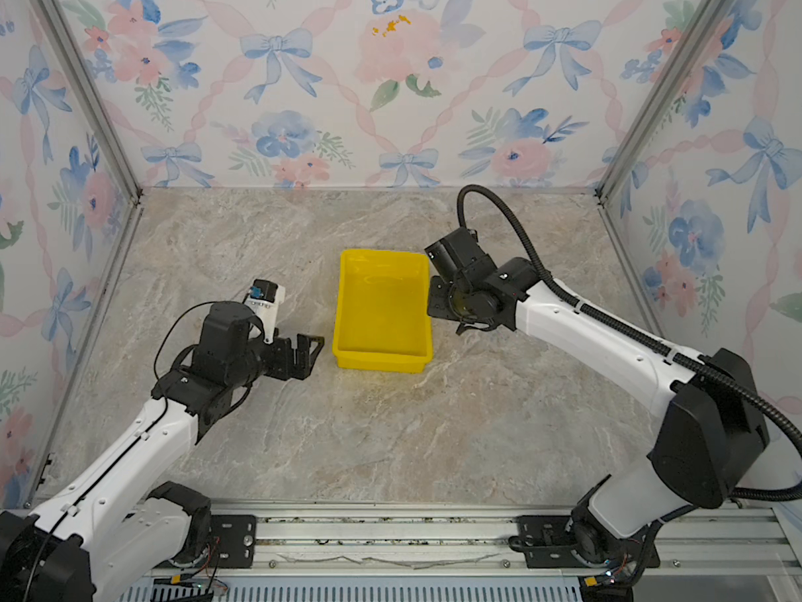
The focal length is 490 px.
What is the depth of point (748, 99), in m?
0.828
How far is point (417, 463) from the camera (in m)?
0.834
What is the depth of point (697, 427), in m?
0.424
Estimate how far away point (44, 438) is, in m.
0.907
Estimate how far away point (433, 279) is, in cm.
77.8
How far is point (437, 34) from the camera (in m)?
0.951
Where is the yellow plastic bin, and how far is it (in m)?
(382, 326), 0.994 m
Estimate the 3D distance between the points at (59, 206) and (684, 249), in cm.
123.7
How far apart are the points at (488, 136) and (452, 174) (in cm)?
13.3
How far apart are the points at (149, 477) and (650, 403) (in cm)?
50.6
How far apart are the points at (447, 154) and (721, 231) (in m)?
0.553
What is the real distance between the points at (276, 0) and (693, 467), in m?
0.910
